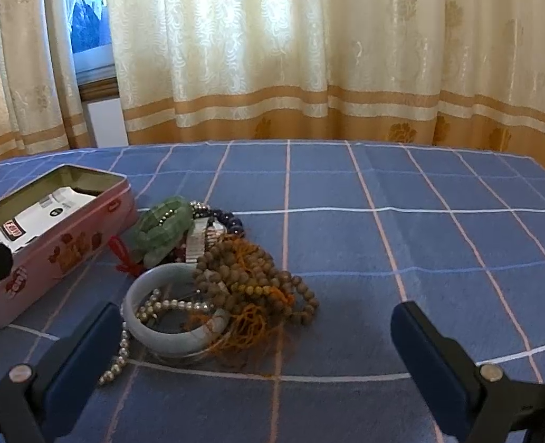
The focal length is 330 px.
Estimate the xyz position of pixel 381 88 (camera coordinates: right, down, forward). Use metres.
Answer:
(0.278, -0.330, 0.736)

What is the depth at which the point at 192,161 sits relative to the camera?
17.43 inches

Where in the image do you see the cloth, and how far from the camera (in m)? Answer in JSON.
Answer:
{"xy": [421, 274], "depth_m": 0.240}

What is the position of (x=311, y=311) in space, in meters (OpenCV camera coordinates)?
(0.026, 0.060, 0.210)

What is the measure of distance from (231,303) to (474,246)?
0.23 m

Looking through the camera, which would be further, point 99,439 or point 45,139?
point 45,139

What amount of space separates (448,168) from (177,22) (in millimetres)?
649

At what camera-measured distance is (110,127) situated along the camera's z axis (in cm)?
91.3

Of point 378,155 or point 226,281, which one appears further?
point 378,155

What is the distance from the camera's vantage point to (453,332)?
189 millimetres

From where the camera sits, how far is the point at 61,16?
65.2 centimetres

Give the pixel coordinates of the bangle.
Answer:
[173,321]

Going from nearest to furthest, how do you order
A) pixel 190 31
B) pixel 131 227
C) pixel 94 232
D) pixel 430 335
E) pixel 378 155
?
1. pixel 430 335
2. pixel 94 232
3. pixel 131 227
4. pixel 378 155
5. pixel 190 31

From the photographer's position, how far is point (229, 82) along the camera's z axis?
740 millimetres

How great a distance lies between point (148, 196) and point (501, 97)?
3.270 feet

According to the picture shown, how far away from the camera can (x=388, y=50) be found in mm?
683

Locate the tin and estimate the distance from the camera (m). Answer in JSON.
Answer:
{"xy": [52, 242], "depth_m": 0.233}

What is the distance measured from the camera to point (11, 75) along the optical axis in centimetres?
63.9

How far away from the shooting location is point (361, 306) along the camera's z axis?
8.60 inches

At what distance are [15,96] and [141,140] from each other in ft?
1.45
